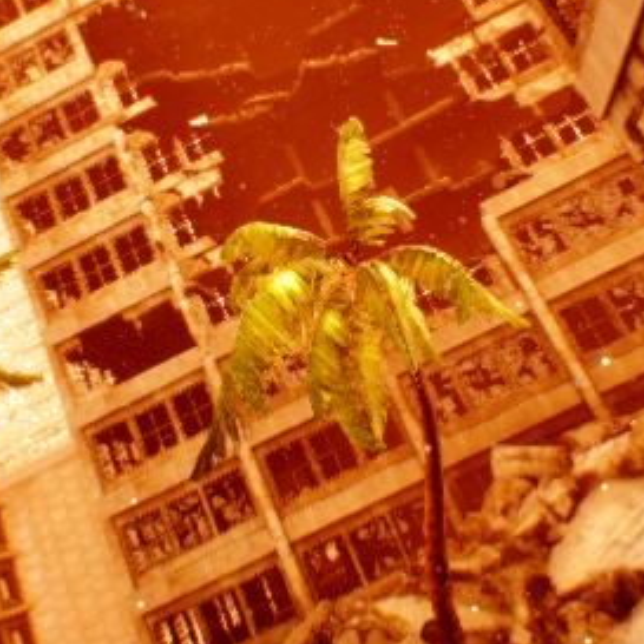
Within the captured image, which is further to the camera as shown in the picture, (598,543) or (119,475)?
(119,475)

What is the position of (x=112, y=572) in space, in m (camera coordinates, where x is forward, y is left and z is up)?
(70.87, 18.95, -21.99)

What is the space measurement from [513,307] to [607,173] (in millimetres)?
5210

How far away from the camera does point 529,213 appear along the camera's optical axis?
2353cm

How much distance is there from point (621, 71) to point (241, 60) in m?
27.4

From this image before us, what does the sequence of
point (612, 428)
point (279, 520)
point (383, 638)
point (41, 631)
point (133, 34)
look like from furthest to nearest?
point (41, 631) → point (133, 34) → point (279, 520) → point (612, 428) → point (383, 638)

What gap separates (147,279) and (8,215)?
6.20 metres

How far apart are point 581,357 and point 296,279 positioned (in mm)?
13688

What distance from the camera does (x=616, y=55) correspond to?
30.7 ft

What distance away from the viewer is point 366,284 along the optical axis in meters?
12.0

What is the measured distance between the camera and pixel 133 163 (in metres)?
26.4

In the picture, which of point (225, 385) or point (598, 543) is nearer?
point (225, 385)

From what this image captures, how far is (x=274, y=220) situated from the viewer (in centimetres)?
3297

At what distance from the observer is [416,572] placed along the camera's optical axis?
16703 millimetres

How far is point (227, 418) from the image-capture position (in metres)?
12.8

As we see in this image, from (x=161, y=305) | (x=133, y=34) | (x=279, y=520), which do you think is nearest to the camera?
(x=279, y=520)

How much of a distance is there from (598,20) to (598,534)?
1028cm

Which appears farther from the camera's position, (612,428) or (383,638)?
(612,428)

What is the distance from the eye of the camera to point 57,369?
25.7 meters

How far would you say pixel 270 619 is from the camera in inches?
1295

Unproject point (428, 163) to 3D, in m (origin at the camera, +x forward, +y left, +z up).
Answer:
(31.75, -4.53, 6.89)

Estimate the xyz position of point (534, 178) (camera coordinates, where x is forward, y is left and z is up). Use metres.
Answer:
(23.55, -6.70, 4.65)

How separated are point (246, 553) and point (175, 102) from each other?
726 inches
